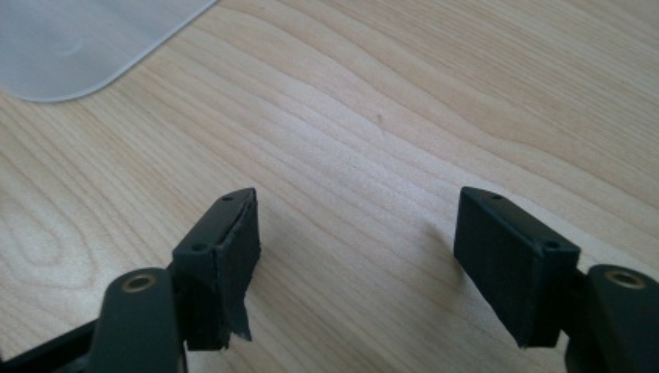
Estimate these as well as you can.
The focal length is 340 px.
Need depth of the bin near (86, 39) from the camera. 5.5 in.
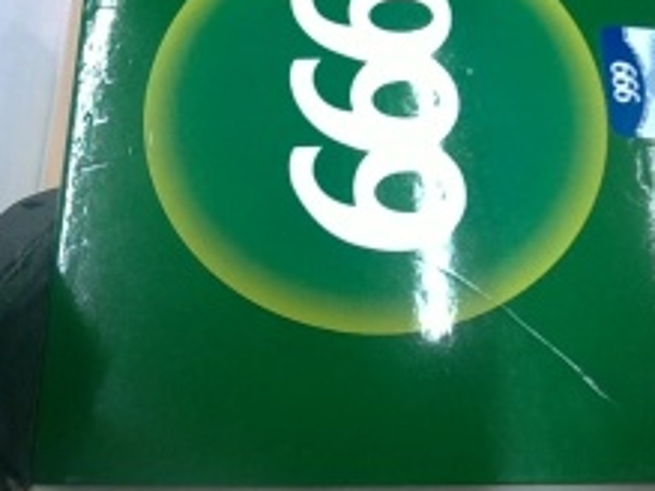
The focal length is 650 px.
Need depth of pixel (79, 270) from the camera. 3.1 in.
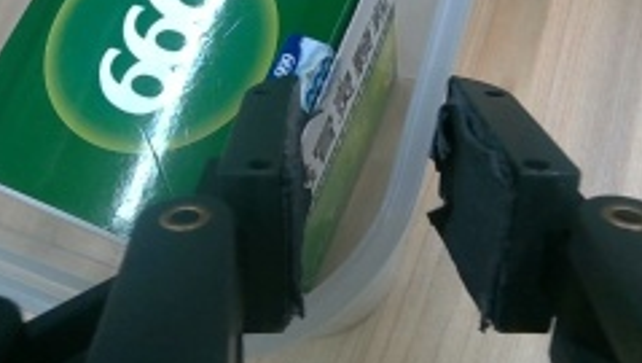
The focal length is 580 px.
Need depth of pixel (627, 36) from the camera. 7.6 in.
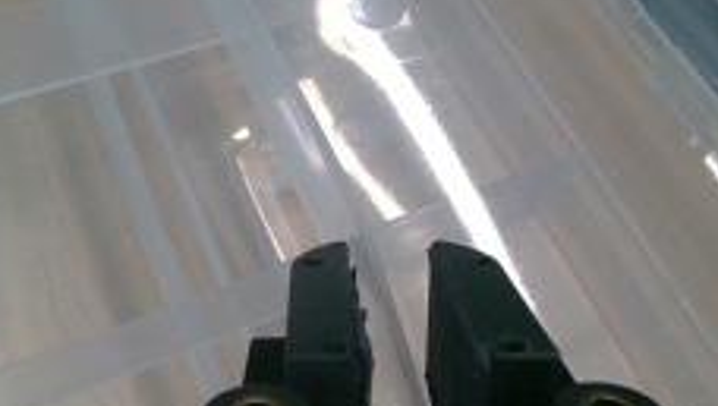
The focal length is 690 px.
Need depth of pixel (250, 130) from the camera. 11.9 in.
